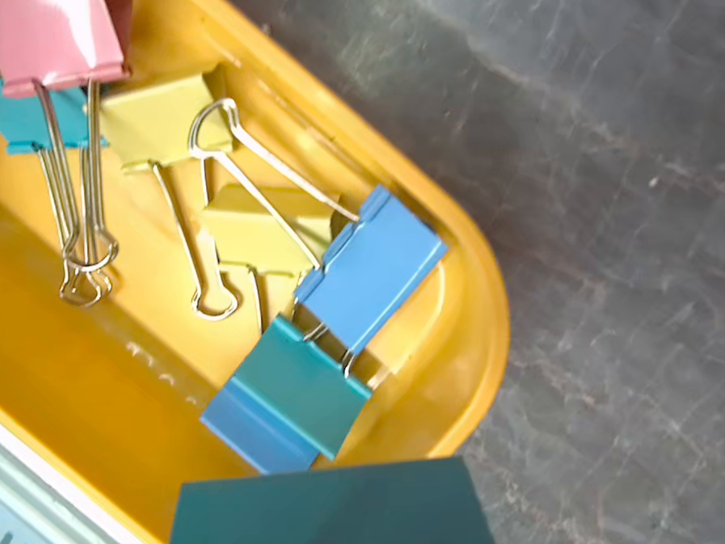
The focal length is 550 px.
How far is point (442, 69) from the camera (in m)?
0.21
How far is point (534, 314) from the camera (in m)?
0.22
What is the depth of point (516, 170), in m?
0.21
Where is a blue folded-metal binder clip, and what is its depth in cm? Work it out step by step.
Pixel: (383, 255)
Edges: (333, 241), (404, 301)
Size in the image = sqrt((404 - 333)^2 + (301 - 241)^2) = 93 px
True size ≈ 3.3 cm
Depth = focal length * true size / size in the image = 550 * 3.3 / 93 = 19.5 cm
